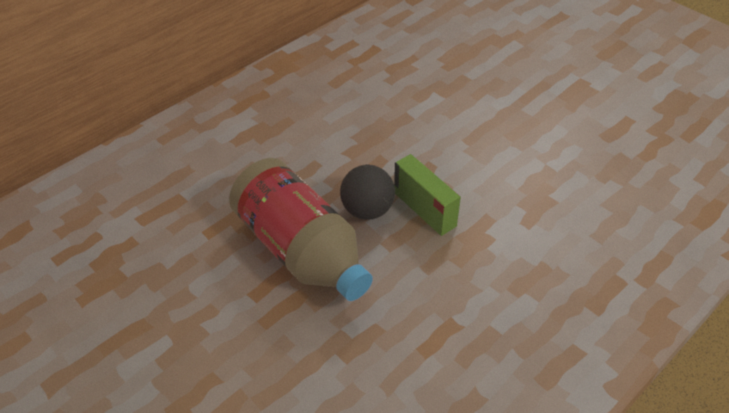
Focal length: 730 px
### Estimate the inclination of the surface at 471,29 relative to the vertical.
90 deg.

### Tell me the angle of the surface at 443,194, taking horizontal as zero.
0 deg.

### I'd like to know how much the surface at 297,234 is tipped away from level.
33 deg.

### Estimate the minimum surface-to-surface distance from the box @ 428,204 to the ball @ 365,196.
0.009 meters.

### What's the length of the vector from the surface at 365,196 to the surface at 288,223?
0.086 meters.

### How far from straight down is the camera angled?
42 deg.

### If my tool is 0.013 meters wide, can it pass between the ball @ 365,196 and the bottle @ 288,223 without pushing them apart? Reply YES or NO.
YES.

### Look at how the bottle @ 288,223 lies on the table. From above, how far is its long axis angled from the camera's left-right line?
51 deg.

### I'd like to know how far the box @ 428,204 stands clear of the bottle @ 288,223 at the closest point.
0.081 meters.

